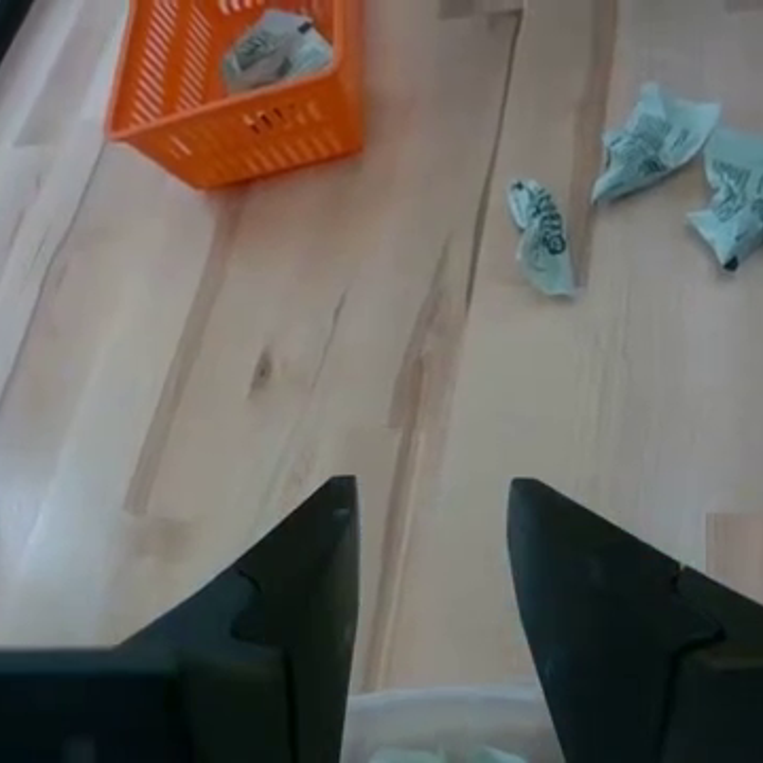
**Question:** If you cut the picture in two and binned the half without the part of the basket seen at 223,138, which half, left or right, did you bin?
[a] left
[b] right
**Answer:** b

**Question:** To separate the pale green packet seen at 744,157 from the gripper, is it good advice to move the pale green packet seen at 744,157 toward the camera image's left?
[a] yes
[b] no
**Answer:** b

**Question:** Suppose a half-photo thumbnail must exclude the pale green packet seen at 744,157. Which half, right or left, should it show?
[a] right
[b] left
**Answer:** b

